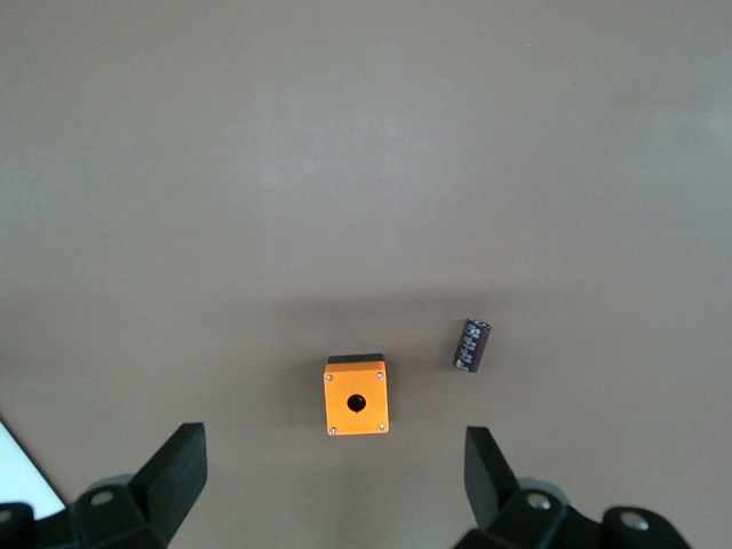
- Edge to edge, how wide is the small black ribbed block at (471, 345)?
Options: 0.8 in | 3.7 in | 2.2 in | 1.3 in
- 1.3 in
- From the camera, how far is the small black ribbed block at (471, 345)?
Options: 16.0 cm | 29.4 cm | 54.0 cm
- 54.0 cm
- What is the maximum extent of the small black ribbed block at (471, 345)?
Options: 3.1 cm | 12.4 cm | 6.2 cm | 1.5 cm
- 6.2 cm
